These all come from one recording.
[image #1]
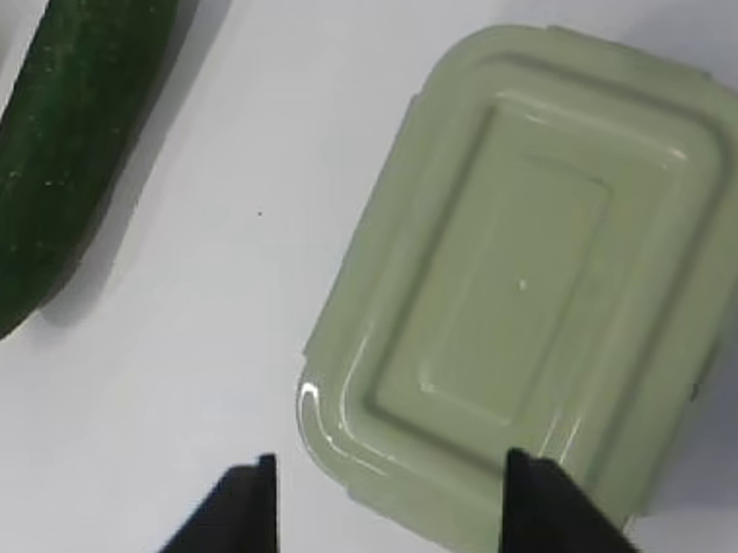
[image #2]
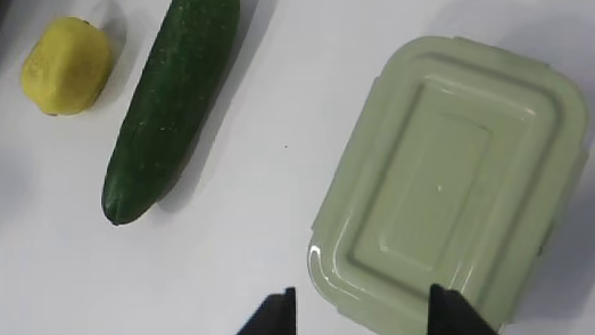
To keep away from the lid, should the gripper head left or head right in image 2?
Left.
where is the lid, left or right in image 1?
Right.
